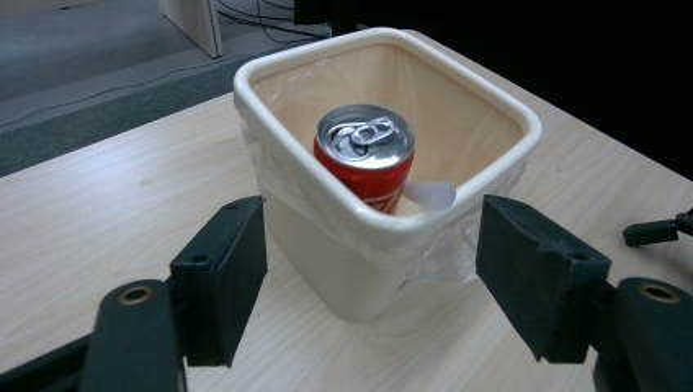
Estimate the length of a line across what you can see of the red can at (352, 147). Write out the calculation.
Real size ≈ 5.3 cm
Edge pixels: (316, 133), (407, 169)
Size in pixels = √((407 − 316)² + (169 − 133)²) = 98 px
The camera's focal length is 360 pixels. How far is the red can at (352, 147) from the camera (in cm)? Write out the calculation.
Distance from the camera = focal length × real size / size in pixels = 360 × 5.3 / 98 = 19.5 cm
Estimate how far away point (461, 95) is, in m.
0.27
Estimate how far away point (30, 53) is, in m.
1.52
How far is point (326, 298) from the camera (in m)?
0.28
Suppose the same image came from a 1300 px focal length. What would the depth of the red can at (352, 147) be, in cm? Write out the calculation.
Distance from the camera = focal length × real size / size in pixels = 1300 × 5.3 / 98 = 70.3 cm
